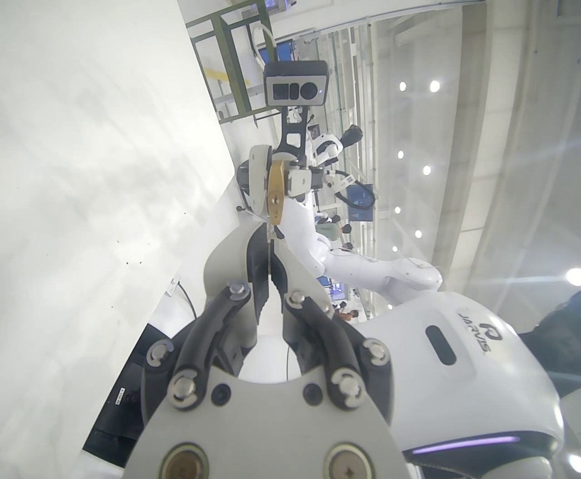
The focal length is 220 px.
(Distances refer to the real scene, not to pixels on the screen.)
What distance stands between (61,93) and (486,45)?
504.8cm

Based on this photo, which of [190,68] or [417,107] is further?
[417,107]

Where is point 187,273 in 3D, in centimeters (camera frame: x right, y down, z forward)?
(-57.6, 21.1, 142.8)

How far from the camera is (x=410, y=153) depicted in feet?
15.343

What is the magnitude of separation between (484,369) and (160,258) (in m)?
0.496

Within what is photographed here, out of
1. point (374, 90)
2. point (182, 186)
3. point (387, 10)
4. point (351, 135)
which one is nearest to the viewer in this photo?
point (182, 186)

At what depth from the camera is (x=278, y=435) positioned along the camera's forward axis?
4.9 centimetres

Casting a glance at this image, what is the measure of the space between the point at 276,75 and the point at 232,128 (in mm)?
3021

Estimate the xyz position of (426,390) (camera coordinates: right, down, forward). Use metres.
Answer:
(0.228, 0.223, 0.306)

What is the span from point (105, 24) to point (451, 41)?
5244mm

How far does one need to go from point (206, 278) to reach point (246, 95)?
1977mm

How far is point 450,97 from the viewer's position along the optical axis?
3.518 meters

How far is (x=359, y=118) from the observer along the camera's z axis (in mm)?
5052

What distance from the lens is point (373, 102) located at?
15.734 feet

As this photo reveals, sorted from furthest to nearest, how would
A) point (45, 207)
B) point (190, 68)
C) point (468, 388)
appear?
point (190, 68) → point (468, 388) → point (45, 207)

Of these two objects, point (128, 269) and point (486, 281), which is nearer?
point (128, 269)

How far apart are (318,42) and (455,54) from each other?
8.633 feet

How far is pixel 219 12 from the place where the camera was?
1.292m

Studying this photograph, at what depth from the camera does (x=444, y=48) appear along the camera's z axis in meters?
3.333

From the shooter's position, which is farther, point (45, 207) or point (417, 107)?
point (417, 107)

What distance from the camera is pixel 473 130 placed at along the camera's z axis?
3.450 metres

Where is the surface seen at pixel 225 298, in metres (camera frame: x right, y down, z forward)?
(-0.020, 0.023, 0.090)

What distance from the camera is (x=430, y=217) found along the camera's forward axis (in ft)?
15.485
